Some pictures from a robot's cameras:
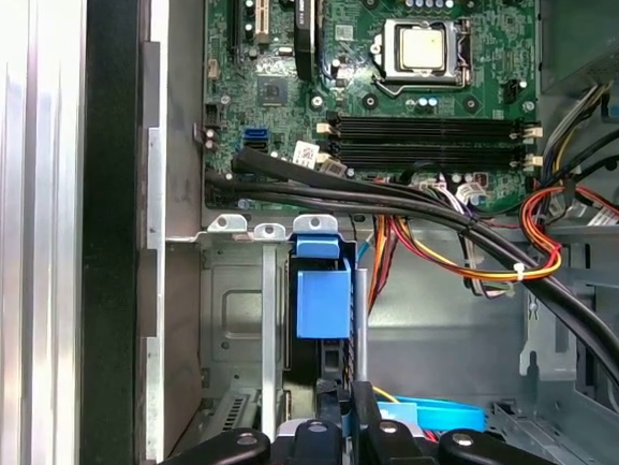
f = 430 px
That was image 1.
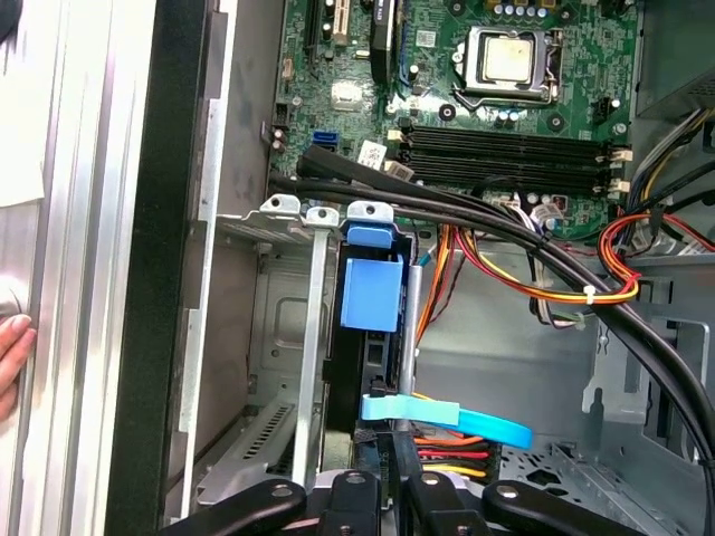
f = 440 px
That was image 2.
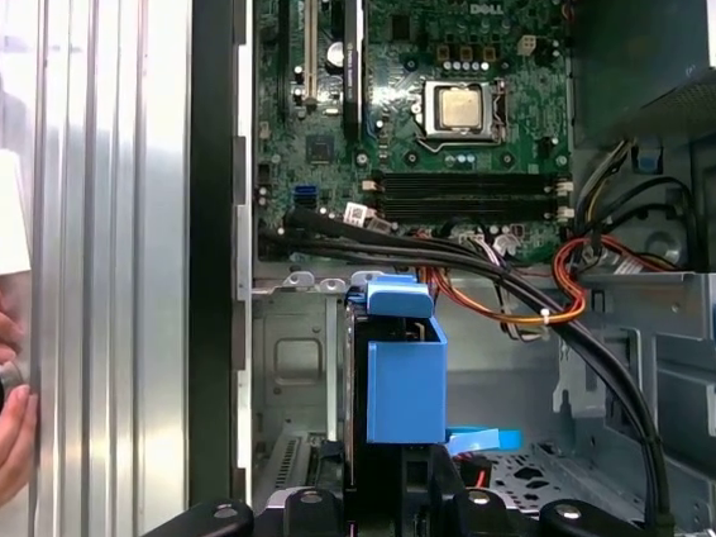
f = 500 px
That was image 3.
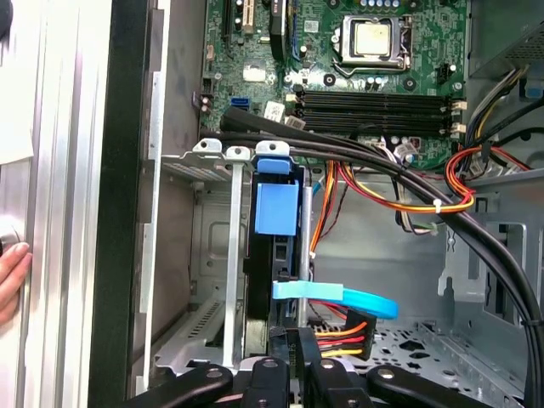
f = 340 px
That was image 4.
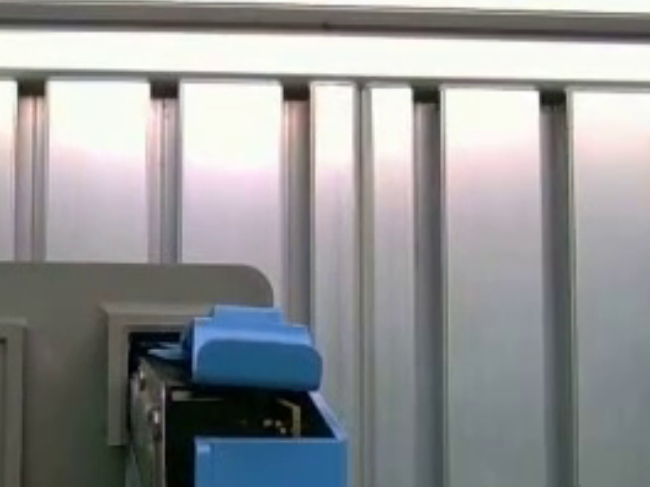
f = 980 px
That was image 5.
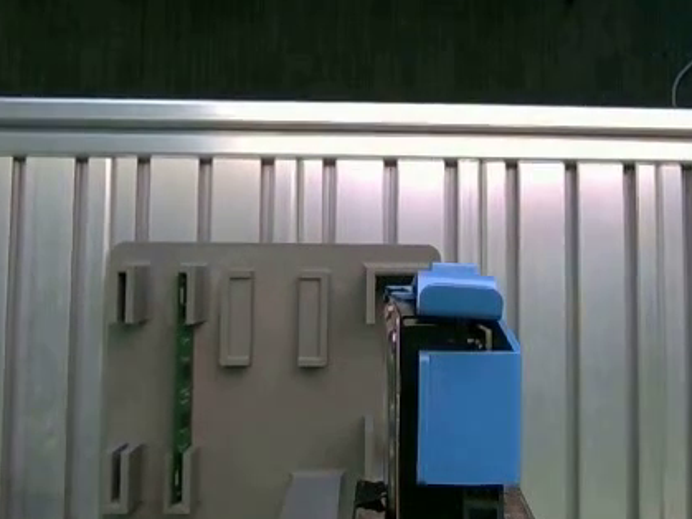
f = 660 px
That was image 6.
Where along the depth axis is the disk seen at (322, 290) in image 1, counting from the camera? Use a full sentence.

In camera coordinates, the disk seen at (322, 290) in image 1 has a depth of 16.4 cm.

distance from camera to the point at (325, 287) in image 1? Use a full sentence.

Seen from the camera, the point at (325, 287) in image 1 lies at a depth of 16.4 cm.

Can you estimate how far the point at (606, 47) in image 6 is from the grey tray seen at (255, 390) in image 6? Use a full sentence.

From the grey tray seen at (255, 390) in image 6 to the point at (606, 47) in image 6 it is 110.4 cm.

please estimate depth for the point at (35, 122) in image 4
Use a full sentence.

From the lens, the point at (35, 122) in image 4 is about 34.0 cm away.

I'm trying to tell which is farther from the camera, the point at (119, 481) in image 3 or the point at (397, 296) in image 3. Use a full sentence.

Of the point at (119, 481) in image 3 and the point at (397, 296) in image 3, the camera is farther from the point at (119, 481) in image 3.

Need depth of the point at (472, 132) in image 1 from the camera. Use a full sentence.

The distance between the camera and the point at (472, 132) in image 1 comes out to 30.2 cm.

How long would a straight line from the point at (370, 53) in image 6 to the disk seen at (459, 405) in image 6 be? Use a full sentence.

The point at (370, 53) in image 6 and the disk seen at (459, 405) in image 6 sit about 119.7 cm from each other.

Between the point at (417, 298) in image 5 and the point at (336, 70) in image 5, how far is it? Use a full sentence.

The point at (336, 70) in image 5 and the point at (417, 298) in image 5 are 7.3 cm apart.

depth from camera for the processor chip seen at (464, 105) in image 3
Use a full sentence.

The distance from the camera to the processor chip seen at (464, 105) in image 3 is 38.6 cm.

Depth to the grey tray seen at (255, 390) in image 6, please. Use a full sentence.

Along the camera's viewing axis, the grey tray seen at (255, 390) in image 6 is 41.4 cm out.

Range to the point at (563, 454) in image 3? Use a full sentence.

The depth at the point at (563, 454) in image 3 is 38.8 cm.

